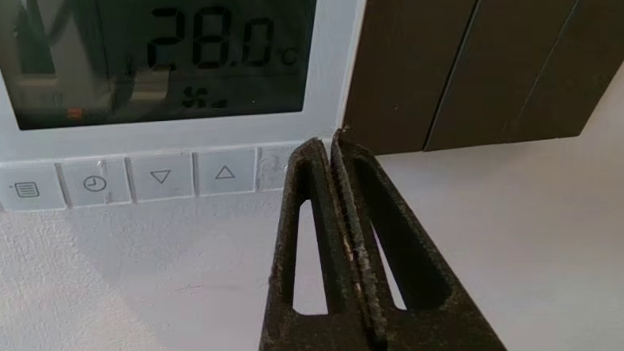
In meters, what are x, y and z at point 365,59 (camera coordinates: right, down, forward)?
(0.012, -0.027, 0.123)

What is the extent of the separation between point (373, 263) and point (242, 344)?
131 mm

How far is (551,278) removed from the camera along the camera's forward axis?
0.238m

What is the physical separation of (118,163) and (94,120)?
14 millimetres

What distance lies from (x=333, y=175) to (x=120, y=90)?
0.165 feet

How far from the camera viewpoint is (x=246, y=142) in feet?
0.402

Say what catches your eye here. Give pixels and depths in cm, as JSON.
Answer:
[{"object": "buttons", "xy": [276, 168], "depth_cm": 13.0}]

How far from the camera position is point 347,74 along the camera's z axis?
117mm

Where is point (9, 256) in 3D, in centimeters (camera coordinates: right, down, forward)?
(-9.3, 2.5, 14.6)

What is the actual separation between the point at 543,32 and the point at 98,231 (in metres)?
0.135

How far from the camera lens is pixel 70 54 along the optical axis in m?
0.096

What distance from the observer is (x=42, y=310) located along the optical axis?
165 millimetres

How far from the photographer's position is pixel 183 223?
157mm

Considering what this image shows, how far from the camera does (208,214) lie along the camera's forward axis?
0.518 ft

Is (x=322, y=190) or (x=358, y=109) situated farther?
(x=358, y=109)

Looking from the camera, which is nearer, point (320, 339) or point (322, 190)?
point (320, 339)

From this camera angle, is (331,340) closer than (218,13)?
Yes

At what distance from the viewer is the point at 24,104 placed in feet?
0.322
